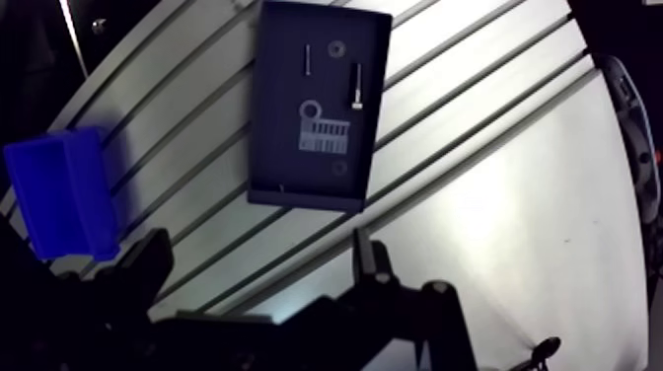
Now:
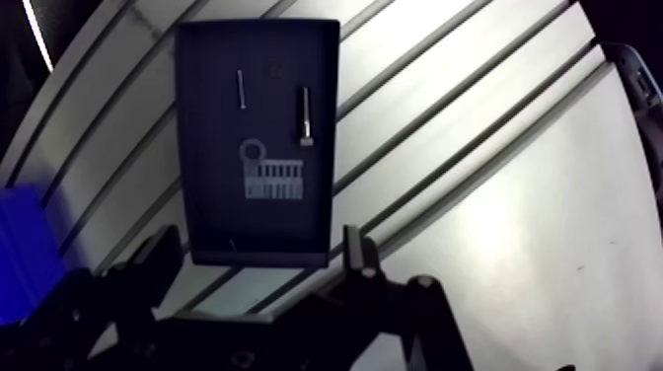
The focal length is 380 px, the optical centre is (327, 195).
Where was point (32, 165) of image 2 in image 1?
[98, 109]
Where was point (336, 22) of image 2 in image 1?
[390, 15]
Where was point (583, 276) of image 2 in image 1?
[569, 249]
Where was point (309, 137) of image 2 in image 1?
[359, 102]
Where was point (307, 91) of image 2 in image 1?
[360, 66]
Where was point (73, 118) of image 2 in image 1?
[149, 70]
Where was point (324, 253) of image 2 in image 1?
[361, 200]
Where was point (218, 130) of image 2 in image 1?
[283, 91]
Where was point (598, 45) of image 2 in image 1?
[589, 55]
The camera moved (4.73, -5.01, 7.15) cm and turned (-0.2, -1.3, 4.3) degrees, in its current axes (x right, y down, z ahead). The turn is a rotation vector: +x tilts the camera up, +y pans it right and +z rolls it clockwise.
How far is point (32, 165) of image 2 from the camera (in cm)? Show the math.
Match in image 1: (98, 109)
Lens distortion: too large to triangulate
Depth by eye ≈ 31.2 cm
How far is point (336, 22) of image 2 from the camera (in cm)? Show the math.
Match in image 1: (390, 15)
Lens distortion: too large to triangulate
Depth by eye ≈ 25.4 cm
